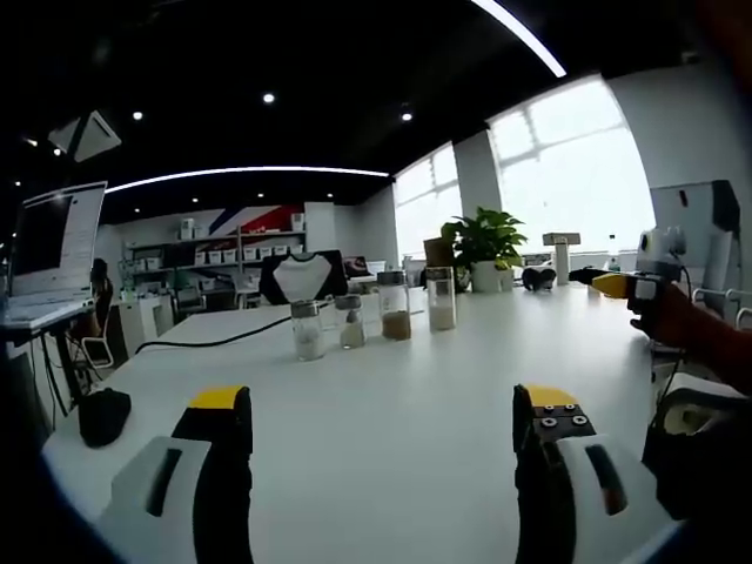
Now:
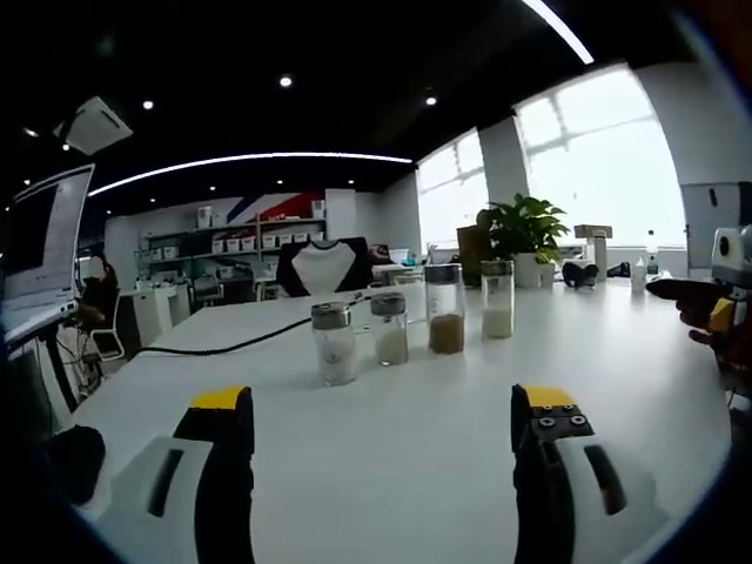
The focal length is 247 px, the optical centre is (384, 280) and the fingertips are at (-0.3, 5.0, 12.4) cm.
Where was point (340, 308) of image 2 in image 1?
[312, 303]
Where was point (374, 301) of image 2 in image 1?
[338, 299]
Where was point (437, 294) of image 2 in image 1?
[388, 294]
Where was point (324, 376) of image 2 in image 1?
[300, 354]
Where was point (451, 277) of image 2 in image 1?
[397, 280]
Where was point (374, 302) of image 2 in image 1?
[337, 300]
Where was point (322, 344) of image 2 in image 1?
[298, 331]
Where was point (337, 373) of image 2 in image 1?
[309, 351]
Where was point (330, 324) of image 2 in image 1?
[304, 314]
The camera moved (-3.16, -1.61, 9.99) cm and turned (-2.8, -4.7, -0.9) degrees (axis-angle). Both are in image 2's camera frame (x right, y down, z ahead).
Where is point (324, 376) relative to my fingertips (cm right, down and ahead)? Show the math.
In image 1: (300, 354)
Lens distortion: small
With the camera's turn undone = (300, 354) rotated by (2.8, 4.7, 0.9) degrees = (322, 338)
Parallax in y = 338 - 376 = -38 px
Pixels from centre = 338 - 280 = 58 px
Depth = (focal length · move down - pixels from centre · move ahead) / parallax = (247 · (-1.61) - 58 · 9.99) / (-38) = (-397.67 - 579.42) / (-38) = -977.09 / (-38) = 25.7 cm
Right of the camera ≈ -6.6 cm
Down from the camera ≈ 10.7 cm
Offset = (right, down, depth) - fingertips = (-6.6, 10.7, 25.7) - (-0.3, 5.0, 12.4) = (-6.3, 5.7, 13.3) cm
Would the fingertips close on that exact spot? no
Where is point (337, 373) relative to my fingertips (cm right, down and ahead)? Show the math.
In image 1: (309, 351)
Lens distortion: small
With the camera's turn undone = (309, 351) rotated by (2.8, 4.7, 0.9) degrees = (330, 336)
Parallax in y = 336 - 373 = -37 px
Pixels from centre = 336 - 280 = 56 px
Depth = (focal length · move down - pixels from centre · move ahead) / parallax = (247 · (-1.61) - 56 · 9.99) / (-37) = (-397.67 - 559.44) / (-37) = -957.11 / (-37) = 25.9 cm
Right of the camera ≈ -5.2 cm
Down from the camera ≈ 10.3 cm
Offset = (right, down, depth) - fingertips = (-5.2, 10.3, 25.9) - (-0.3, 5.0, 12.4) = (-4.9, 5.3, 13.5) cm
Would the fingertips close on that exact spot? no
